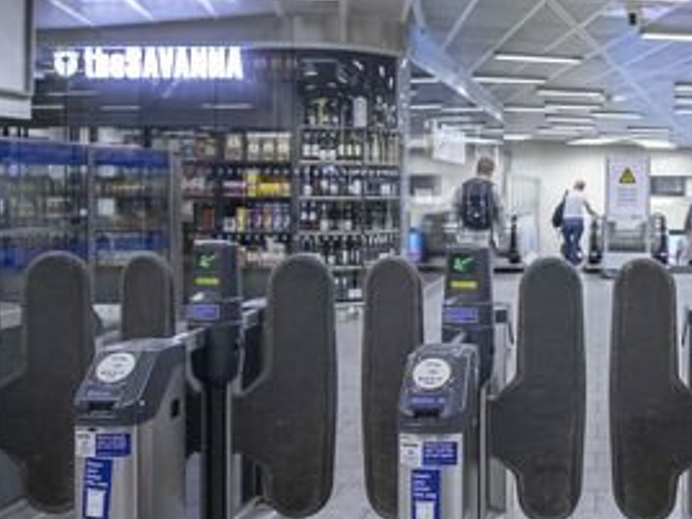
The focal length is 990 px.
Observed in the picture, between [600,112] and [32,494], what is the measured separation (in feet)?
62.9

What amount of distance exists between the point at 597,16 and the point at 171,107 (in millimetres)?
5323

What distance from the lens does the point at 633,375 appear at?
3.33m

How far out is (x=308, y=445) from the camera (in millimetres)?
3705

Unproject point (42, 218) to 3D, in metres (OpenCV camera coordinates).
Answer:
(-2.02, -0.31, 7.59)

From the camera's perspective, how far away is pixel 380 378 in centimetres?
369

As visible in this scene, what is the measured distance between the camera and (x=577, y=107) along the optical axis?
68.0 feet

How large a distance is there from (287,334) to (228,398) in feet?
0.95

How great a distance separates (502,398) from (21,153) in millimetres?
4800

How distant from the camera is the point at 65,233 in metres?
7.91

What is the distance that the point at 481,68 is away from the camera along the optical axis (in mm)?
15021

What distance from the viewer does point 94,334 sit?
396 centimetres

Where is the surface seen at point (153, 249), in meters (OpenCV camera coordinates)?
(-1.58, -0.11, 9.22)

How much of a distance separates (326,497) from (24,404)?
118 centimetres

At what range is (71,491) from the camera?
4003mm

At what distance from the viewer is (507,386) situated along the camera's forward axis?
11.3 ft

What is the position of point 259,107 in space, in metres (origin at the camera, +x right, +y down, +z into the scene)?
(-0.96, -1.83, 12.26)
